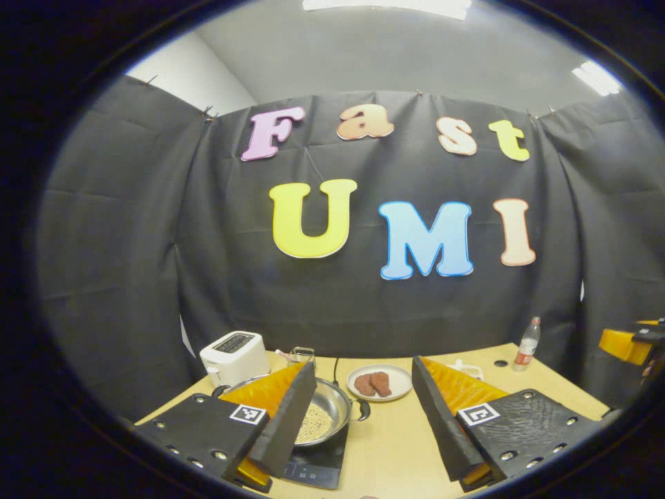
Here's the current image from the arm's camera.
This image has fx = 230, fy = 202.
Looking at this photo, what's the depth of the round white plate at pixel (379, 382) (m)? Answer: 0.336
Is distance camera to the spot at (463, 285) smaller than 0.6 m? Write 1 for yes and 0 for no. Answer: 1
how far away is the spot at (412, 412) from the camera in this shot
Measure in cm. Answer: 26.1
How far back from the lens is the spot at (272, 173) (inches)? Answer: 19.6
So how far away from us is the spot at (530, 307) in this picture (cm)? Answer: 38.4
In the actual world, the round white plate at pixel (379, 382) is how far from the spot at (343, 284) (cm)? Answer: 24.4
